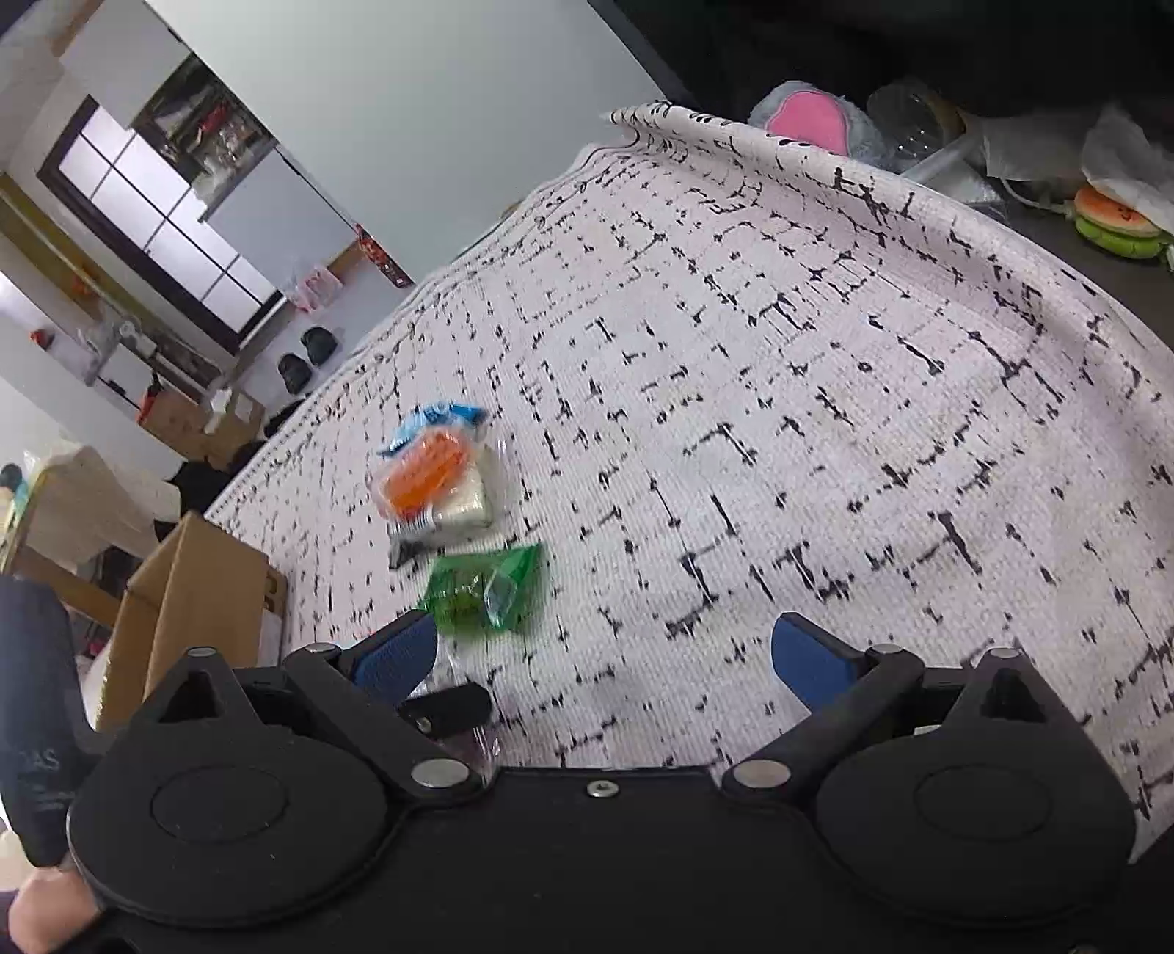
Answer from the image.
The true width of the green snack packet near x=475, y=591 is 3.5 centimeters.
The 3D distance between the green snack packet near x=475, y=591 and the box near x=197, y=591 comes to 22.8 centimeters.
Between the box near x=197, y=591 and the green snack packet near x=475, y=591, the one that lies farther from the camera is the box.
